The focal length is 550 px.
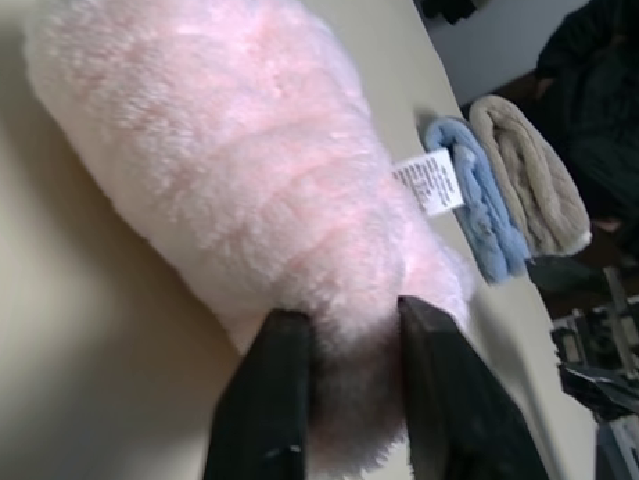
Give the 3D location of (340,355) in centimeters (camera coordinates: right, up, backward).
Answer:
(0.4, -2.2, -10.3)

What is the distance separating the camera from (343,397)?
0.339 ft

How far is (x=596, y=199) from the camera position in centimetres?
112.2

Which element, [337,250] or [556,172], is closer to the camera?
[337,250]

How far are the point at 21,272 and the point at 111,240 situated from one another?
0.098 feet

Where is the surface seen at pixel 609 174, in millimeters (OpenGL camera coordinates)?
(571, 130, -1096)

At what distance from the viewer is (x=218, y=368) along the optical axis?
6.11 inches

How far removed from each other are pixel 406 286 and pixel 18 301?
8.0cm

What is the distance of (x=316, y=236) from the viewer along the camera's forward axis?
10.5 centimetres

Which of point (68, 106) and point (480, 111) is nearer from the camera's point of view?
point (68, 106)

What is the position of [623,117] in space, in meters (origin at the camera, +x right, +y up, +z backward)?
(0.593, 0.240, -1.086)

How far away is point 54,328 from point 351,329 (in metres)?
0.063

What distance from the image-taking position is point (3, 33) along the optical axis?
134 mm

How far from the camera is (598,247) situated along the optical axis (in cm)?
124.7

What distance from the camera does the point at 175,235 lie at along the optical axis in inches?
4.20

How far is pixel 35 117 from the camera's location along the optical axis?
0.133m

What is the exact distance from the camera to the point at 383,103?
0.463 metres

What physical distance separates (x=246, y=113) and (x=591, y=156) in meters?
1.136

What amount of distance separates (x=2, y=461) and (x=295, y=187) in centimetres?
7.3

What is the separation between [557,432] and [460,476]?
0.527 m
